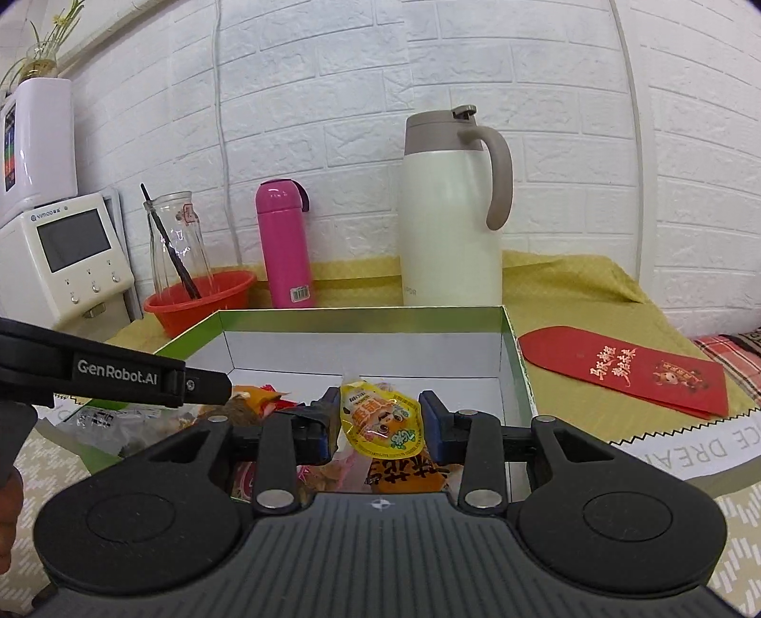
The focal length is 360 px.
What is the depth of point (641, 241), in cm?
44.7
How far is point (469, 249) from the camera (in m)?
0.39
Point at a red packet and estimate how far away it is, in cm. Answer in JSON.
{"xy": [661, 370], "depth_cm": 25.9}
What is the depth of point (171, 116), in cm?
50.7
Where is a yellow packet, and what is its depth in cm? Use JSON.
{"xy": [381, 423], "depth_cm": 13.1}
